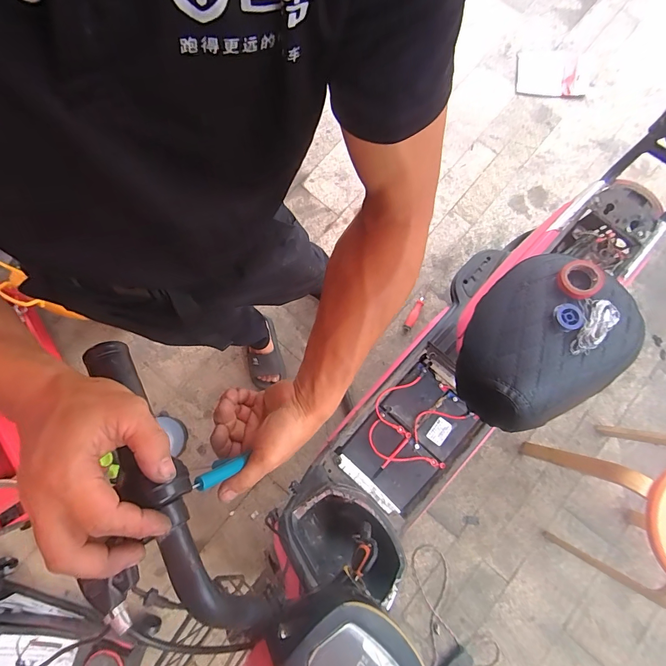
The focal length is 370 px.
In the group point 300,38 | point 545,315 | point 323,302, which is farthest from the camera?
point 545,315

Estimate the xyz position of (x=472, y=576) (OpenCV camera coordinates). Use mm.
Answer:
(436, 761, 1146)

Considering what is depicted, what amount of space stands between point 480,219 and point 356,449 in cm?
94.6

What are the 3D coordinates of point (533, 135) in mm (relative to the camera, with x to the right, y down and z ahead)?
(730, -718, 1332)

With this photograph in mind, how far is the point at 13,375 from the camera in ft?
0.825

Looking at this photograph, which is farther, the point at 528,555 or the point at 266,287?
the point at 528,555

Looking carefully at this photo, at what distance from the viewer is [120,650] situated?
1.010 meters

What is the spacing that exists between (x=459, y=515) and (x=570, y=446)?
1.448 ft

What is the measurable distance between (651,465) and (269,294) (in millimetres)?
1360

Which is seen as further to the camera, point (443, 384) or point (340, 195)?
point (340, 195)

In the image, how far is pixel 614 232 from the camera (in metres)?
0.734

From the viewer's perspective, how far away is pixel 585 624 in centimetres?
111.4

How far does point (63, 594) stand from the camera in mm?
1078

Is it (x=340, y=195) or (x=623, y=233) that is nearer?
(x=623, y=233)

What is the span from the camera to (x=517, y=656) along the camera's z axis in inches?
42.79

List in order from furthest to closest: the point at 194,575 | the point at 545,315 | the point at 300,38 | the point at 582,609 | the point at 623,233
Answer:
the point at 582,609 → the point at 623,233 → the point at 545,315 → the point at 194,575 → the point at 300,38

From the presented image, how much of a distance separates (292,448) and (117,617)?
0.165 metres

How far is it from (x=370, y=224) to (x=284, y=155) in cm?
10.8

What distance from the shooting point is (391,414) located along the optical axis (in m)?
0.924

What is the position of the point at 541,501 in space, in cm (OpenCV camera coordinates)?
(68.2, 55.1, 119.8)

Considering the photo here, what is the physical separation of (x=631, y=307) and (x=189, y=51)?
2.127ft

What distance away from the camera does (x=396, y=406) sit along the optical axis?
0.922 meters

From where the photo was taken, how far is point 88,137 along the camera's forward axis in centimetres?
20.8
